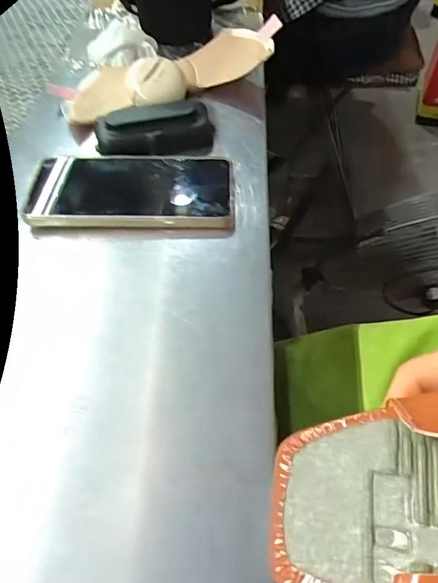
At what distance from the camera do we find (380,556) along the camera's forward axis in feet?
0.493

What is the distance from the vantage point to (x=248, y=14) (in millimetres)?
521

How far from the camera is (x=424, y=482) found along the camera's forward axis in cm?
15.6

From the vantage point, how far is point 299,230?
1.215m

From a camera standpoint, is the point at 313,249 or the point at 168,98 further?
the point at 313,249

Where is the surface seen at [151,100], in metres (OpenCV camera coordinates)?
(-0.067, -0.190, 0.407)

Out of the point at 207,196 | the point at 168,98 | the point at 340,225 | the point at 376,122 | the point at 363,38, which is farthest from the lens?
the point at 376,122

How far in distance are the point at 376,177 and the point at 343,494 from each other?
5.718 feet

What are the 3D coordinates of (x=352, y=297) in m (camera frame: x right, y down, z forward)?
(0.308, 0.013, 0.942)

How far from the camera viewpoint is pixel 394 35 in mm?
809

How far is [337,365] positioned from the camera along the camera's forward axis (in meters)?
0.386

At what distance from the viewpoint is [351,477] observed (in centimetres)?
16.6

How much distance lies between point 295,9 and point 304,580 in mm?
772

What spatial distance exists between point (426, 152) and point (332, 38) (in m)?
1.103

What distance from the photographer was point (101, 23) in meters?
0.527

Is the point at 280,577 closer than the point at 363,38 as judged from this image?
Yes

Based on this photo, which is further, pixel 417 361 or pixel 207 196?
pixel 207 196

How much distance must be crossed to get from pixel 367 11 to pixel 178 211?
2.014 ft

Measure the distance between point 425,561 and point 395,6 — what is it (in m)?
0.829

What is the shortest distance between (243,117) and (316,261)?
863 millimetres

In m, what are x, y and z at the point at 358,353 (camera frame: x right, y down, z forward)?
(0.129, 0.058, 0.380)

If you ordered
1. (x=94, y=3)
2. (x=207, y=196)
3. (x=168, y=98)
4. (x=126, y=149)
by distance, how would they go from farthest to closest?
1. (x=94, y=3)
2. (x=168, y=98)
3. (x=126, y=149)
4. (x=207, y=196)

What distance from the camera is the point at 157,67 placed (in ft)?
1.256
